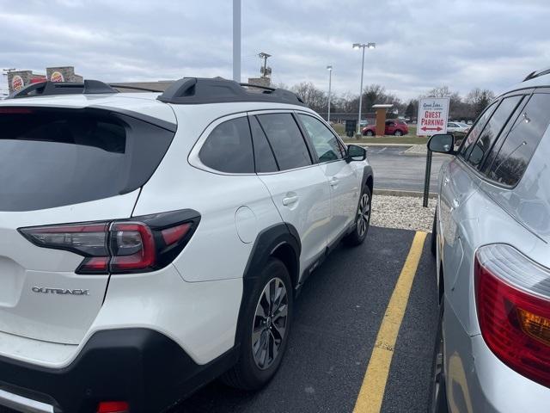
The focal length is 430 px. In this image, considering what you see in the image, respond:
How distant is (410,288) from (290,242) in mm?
1954

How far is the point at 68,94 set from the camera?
260cm

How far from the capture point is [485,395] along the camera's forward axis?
1271mm

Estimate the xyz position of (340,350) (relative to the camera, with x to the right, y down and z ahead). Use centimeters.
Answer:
(48, 104, 310)

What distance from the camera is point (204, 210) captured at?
1.99 m

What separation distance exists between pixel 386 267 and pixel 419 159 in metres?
15.7

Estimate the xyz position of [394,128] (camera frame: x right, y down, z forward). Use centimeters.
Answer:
(1137, -743, 4100)

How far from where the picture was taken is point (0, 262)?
1821 millimetres

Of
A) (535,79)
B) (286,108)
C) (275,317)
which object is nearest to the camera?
(535,79)

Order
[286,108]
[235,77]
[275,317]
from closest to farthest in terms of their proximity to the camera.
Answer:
[275,317] → [286,108] → [235,77]

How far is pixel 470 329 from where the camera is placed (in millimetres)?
1450

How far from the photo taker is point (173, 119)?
6.94ft

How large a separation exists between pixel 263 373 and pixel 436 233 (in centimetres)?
262

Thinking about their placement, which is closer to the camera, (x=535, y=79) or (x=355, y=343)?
(x=535, y=79)

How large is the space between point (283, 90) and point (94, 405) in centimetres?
293

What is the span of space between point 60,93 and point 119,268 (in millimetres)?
1516

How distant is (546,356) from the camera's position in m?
1.19

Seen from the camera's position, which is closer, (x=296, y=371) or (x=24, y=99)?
(x=24, y=99)

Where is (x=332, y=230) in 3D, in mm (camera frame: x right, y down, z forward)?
(514, 212, 3857)

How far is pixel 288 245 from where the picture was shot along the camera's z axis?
9.02ft

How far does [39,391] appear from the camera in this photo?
67.6 inches

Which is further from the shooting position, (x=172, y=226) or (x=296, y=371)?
(x=296, y=371)

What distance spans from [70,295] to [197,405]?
1.19 m
